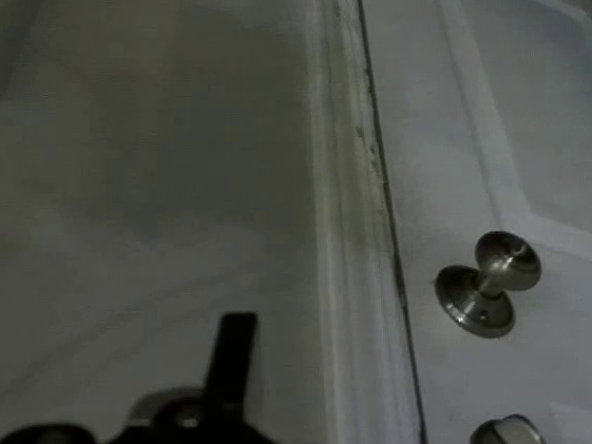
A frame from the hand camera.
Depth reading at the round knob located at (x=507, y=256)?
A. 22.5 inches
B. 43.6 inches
A
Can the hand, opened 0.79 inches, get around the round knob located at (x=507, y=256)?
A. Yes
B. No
B
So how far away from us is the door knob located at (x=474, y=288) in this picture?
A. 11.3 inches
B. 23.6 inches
B
